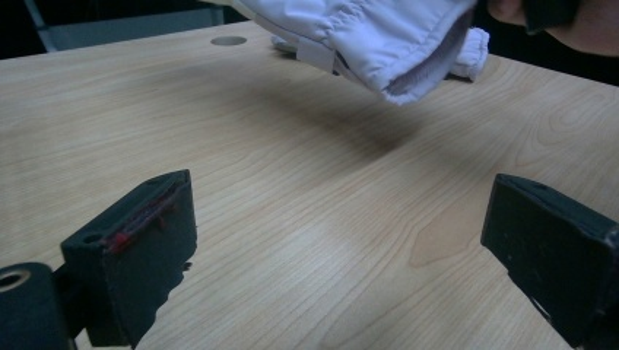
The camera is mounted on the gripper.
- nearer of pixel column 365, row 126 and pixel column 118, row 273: Pixel column 118, row 273
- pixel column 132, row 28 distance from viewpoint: 101.7 centimeters
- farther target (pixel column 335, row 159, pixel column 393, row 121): Pixel column 393, row 121
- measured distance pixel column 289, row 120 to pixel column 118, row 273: 21.7 centimeters
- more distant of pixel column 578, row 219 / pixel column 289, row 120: Pixel column 289, row 120
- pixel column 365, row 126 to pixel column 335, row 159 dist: 5.7 centimeters
